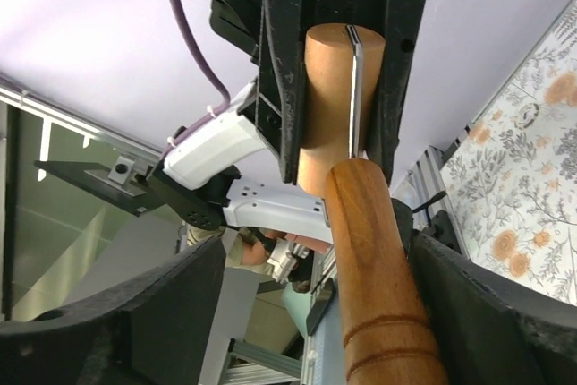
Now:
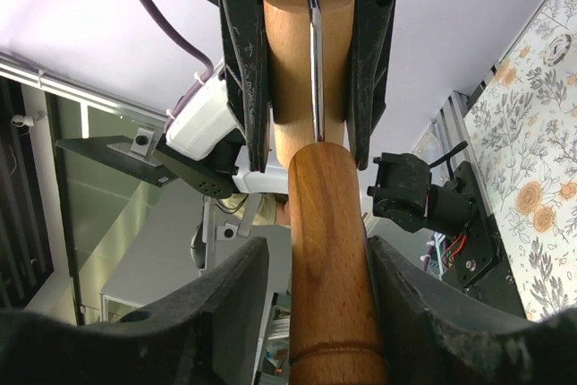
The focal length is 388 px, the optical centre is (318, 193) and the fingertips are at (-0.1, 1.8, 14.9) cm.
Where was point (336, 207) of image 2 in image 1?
[378, 209]
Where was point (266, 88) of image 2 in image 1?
[302, 111]
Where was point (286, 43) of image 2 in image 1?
[325, 73]
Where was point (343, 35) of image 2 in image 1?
[374, 71]
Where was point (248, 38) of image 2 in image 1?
[289, 68]
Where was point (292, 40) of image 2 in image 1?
[331, 71]
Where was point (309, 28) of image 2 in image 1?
[351, 60]
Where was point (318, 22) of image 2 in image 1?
[361, 55]
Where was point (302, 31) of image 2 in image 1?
[342, 64]
